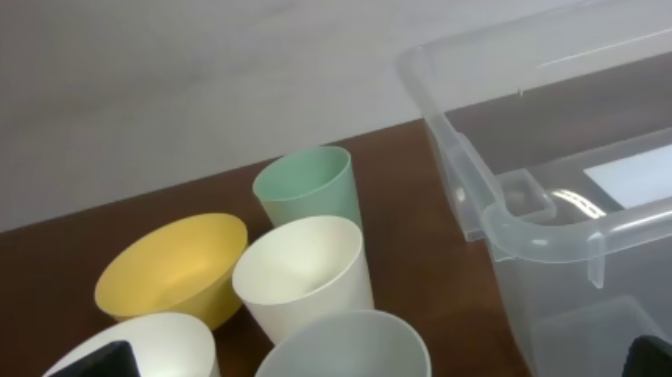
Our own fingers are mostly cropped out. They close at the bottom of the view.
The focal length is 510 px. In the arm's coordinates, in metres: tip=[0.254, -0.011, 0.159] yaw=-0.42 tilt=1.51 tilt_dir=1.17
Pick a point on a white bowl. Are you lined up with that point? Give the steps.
White bowl: at (170, 337)
Where the gripper would land, going straight down: below the image
Offset right in the image ~ -0.176 m
Offset up in the image ~ 0.169 m
Image right, in the arm's axes = (cos(yaw), sin(yaw)) = (cos(-0.42), sin(-0.42)) = (0.913, -0.408)
Image up, in the arm's axes = (-sin(yaw), cos(yaw)) = (0.408, 0.913)
Move = offset right * image right + offset up * image up = -0.176 * (0.913, -0.408) + 0.169 * (0.408, 0.913) = (-0.092, 0.226) m
Goal = tip + move = (0.254, -0.011) + (-0.092, 0.226) = (0.162, 0.215) m
Distance to move = sqrt((-0.092)**2 + 0.226**2) = 0.244 m
Lined up (within 0.02 m)? 0.244 >= 0.02, so no
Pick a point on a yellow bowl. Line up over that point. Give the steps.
Yellow bowl: at (166, 274)
Where the gripper would land, going straight down: below the image
Offset right in the image ~ -0.230 m
Offset up in the image ~ 0.270 m
Image right, in the arm's axes = (cos(yaw), sin(yaw)) = (cos(-0.42), sin(-0.42)) = (0.913, -0.408)
Image up, in the arm's axes = (-sin(yaw), cos(yaw)) = (0.408, 0.913)
Move = offset right * image right + offset up * image up = -0.230 * (0.913, -0.408) + 0.270 * (0.408, 0.913) = (-0.100, 0.340) m
Goal = tip + move = (0.254, -0.011) + (-0.100, 0.340) = (0.154, 0.329) m
Distance to move = sqrt((-0.100)**2 + 0.340**2) = 0.354 m
Lined up before moving (within 0.02 m)? 0.354 >= 0.02, so no
